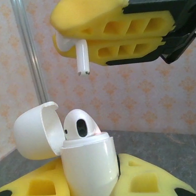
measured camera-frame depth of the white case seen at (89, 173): 65mm
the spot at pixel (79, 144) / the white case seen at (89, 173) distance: 10mm
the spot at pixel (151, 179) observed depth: 71mm
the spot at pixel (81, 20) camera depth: 95mm
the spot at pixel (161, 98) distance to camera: 719mm
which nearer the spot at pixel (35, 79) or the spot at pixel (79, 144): The spot at pixel (79, 144)
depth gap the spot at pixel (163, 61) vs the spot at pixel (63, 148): 605mm
